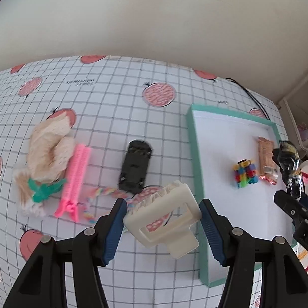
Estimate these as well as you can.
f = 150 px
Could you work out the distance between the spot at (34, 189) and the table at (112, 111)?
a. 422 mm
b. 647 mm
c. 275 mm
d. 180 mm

d

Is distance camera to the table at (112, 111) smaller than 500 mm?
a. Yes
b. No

a

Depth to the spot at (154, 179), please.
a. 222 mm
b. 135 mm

a

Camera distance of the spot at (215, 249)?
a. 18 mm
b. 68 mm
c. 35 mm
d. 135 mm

b

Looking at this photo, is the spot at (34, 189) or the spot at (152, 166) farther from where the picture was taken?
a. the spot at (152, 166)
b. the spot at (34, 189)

a

